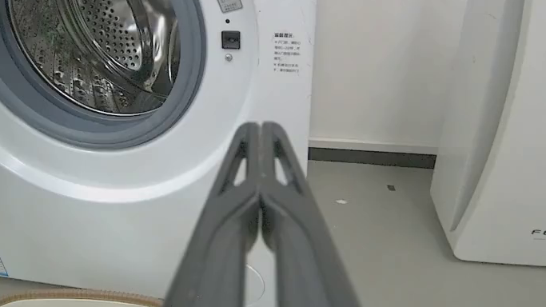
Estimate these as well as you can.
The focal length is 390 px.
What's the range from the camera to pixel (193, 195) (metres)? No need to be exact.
0.56 metres

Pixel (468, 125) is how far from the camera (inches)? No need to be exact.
28 inches

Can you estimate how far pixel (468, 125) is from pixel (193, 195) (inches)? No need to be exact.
20 inches

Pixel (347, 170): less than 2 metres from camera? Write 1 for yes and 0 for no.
1

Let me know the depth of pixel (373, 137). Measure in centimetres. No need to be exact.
104 centimetres

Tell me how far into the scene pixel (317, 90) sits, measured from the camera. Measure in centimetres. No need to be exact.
99 centimetres

